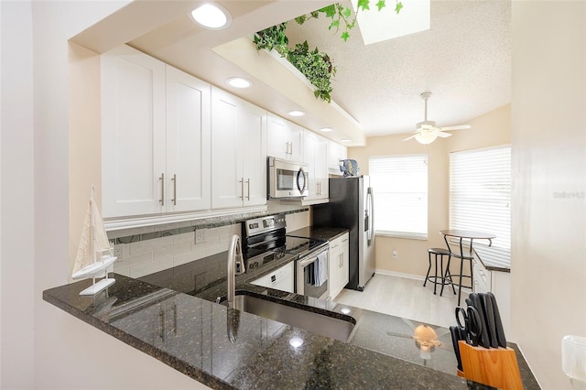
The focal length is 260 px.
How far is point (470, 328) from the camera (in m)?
0.617
